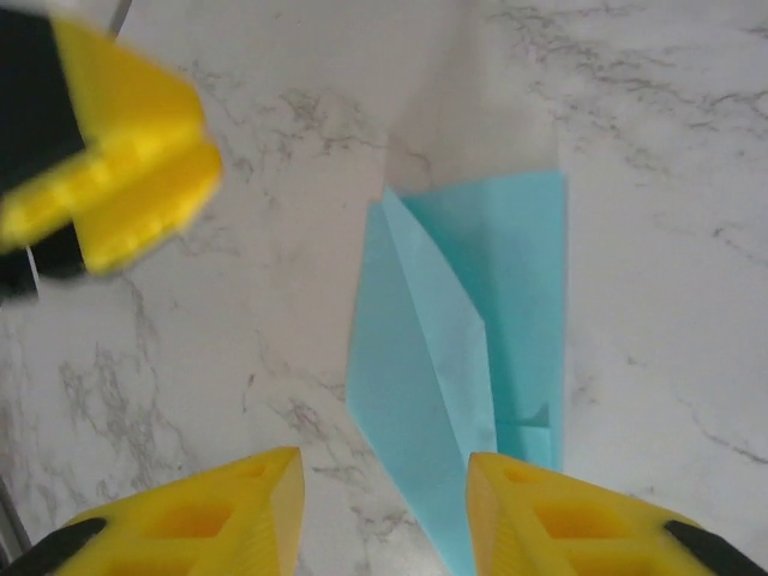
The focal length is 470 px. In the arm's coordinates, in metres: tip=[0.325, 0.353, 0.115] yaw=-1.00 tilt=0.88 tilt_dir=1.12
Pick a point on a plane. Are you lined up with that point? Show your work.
Plane: pixel (480, 312)
Going straight down, the gripper lands at: (532, 456)
Gap right in the image ~ -0.017 m
Gap up in the image ~ 0.057 m
Image right, in the arm's axes = (cos(yaw), sin(yaw)) = (cos(-1.00), sin(-1.00)) = (0.540, -0.841)
Image up, in the arm's axes = (-sin(yaw), cos(yaw)) = (0.841, 0.540)
Move = gap right * image right + gap up * image up = -0.017 * (0.540, -0.841) + 0.057 * (0.841, 0.540) = (0.039, 0.045) m
Target = tip + move = (0.325, 0.353) + (0.039, 0.045) = (0.364, 0.398) m
Distance to move = sqrt(0.039**2 + 0.045**2) = 0.060 m
Lined up (within 0.02 m)? 0.060 >= 0.02, so no
